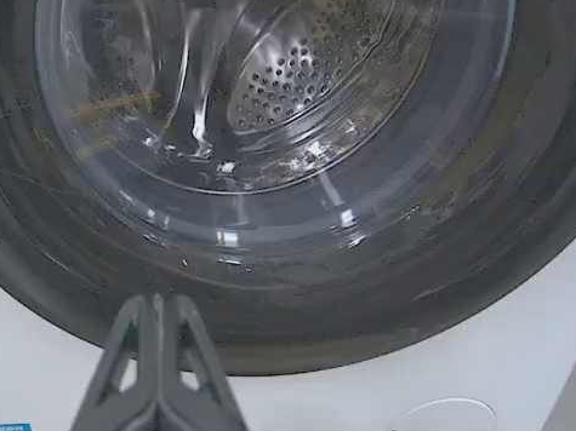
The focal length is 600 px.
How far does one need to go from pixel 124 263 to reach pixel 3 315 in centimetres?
12.7

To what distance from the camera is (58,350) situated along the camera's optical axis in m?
0.490

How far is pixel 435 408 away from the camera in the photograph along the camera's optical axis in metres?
0.607

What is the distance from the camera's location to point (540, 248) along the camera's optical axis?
1.513 feet

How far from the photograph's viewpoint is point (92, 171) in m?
0.431

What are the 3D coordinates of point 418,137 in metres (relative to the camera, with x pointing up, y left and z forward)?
(0.057, -0.093, 0.474)

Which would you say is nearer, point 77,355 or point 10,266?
point 10,266

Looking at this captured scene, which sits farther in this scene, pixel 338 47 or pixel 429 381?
pixel 429 381

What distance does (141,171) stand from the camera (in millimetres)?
449

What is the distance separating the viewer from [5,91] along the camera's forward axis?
0.367m

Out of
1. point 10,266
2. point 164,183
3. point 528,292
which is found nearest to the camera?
point 10,266

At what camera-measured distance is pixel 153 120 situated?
0.438 metres

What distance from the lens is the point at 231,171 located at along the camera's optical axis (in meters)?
0.470

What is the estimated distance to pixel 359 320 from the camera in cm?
47.3

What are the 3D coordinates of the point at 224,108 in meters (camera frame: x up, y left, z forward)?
(0.079, 0.049, 0.447)

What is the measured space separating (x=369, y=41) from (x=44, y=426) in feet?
1.479

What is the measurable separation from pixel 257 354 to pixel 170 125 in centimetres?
19.4

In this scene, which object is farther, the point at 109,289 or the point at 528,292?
the point at 528,292

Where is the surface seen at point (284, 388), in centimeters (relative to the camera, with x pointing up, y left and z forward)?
(-16.4, 0.4, 55.7)

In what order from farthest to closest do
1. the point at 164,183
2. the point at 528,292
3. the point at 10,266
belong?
1. the point at 528,292
2. the point at 164,183
3. the point at 10,266

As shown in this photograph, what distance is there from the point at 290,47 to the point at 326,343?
0.739ft

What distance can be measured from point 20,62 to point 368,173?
26.7cm

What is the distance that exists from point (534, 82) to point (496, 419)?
14.60 inches
